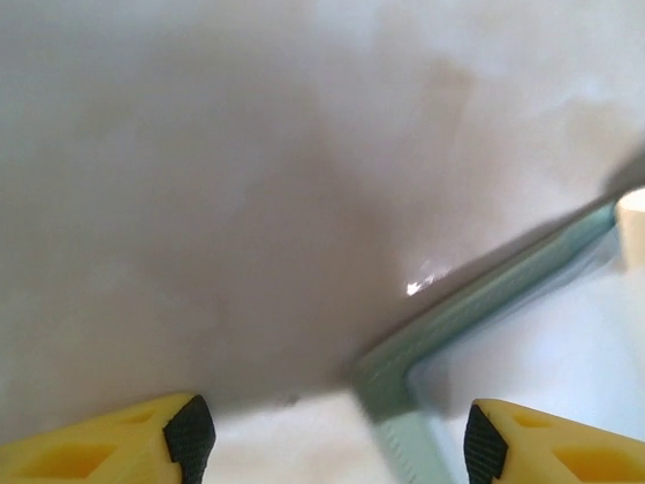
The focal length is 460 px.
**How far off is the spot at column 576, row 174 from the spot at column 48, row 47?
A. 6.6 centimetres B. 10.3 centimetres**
B

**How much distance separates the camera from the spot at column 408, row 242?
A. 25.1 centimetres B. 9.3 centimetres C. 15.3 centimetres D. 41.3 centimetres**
B

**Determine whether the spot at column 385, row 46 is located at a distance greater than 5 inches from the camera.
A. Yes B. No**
B

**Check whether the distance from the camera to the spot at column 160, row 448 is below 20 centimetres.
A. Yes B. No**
A

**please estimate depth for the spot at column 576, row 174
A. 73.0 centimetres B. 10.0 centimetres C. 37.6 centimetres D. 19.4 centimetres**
B

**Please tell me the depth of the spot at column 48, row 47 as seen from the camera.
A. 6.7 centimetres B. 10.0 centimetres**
A

